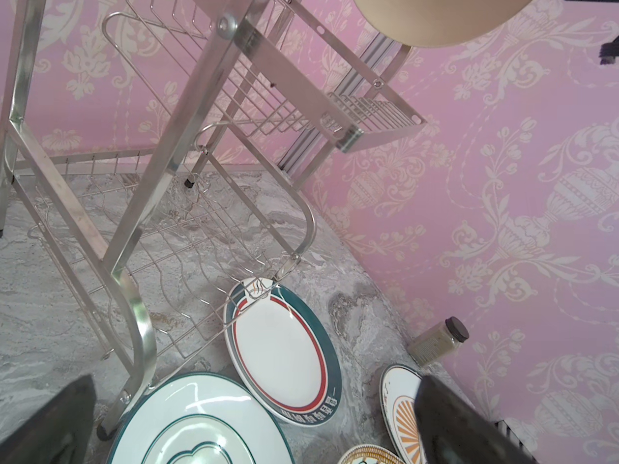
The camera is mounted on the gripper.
Input: Along the optical axis, what's the offset from the surface at x=226, y=430 to the surface at x=280, y=305 in cm? Leave out the unit.
Output: 17.9
Input: For this image, determine the depth of the surface at x=168, y=358. Measure in cm. Leave out the unit.
Output: 37.5
Input: Need depth of the surface at x=343, y=334 from the camera. Measure in cm. Leave out the unit.
Output: 62.2
Input: Estimate depth: the surface at x=570, y=272. Measure in cm. Leave out the unit.
Output: 71.3
Input: Depth of the surface at x=485, y=43 from the viewer in cm? Leave out the unit.
Output: 71.0
Input: Could you estimate how far the surface at x=101, y=261 is from the camera in cm? Leave out the unit.
Output: 21.8
